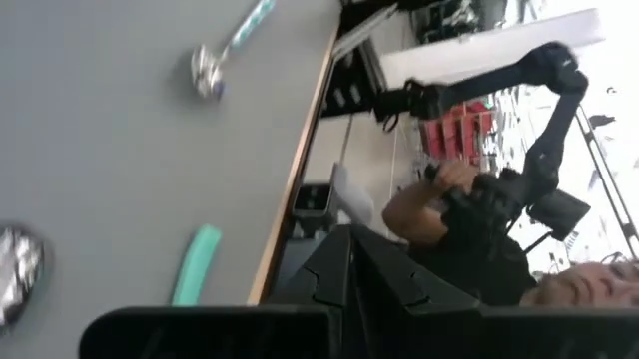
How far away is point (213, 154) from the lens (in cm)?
27.4

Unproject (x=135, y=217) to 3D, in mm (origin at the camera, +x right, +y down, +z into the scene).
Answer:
(-120, 23, 206)

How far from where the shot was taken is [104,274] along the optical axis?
18.7 centimetres

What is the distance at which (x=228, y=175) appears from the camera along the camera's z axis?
0.951 ft

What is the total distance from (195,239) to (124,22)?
156mm

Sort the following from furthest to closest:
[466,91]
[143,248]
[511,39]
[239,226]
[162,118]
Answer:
[511,39] → [466,91] → [239,226] → [162,118] → [143,248]

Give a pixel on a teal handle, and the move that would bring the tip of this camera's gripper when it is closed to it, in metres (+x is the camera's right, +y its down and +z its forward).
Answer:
[195, 264], offset (-0.104, 0.042, 0.128)

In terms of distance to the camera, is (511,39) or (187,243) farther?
(511,39)

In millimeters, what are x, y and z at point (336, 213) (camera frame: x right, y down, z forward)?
(17, 38, 388)

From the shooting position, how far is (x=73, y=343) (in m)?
0.170

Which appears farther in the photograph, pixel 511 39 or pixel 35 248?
pixel 511 39

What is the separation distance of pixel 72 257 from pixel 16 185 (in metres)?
0.045

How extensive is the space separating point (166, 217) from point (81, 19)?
13.0cm

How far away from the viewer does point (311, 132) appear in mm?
457

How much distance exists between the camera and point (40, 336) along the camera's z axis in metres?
0.157

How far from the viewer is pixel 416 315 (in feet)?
0.180

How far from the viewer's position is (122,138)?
0.202m

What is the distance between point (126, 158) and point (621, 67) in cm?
389.9
